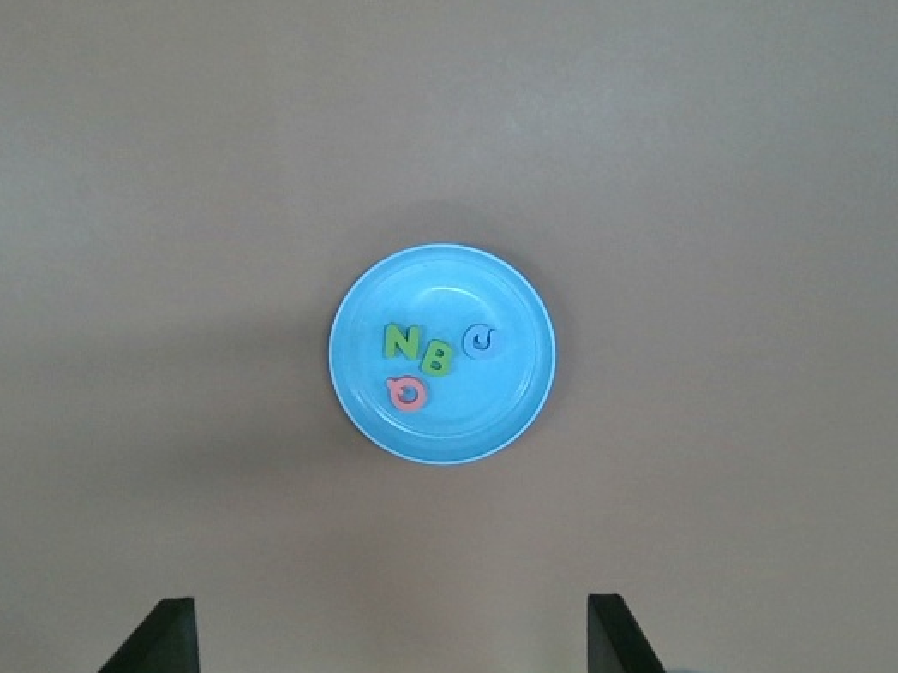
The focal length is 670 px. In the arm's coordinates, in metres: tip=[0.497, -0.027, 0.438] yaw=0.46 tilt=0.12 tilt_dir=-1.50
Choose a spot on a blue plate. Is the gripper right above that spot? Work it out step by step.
Blue plate: at (441, 341)
Going straight down, the gripper lands at: (441, 321)
Error right in the image ~ 0.000 m
Error up in the image ~ -0.018 m
Image right, in the arm's axes = (cos(yaw), sin(yaw)) = (cos(0.46), sin(0.46)) = (0.896, 0.444)
Image up, in the arm's axes = (-sin(yaw), cos(yaw)) = (-0.444, 0.896)
Move = error right * image right + error up * image up = 0.000 * (0.896, 0.444) + (-0.018) * (-0.444, 0.896) = (0.008, -0.016) m
New position = tip + move = (0.497, -0.027) + (0.008, -0.016) = (0.505, -0.043) m
Length of the move = sqrt(0.008**2 + (-0.016)**2) = 0.018 m
Lined up (within 0.02 m)? 0.018 < 0.02, so yes
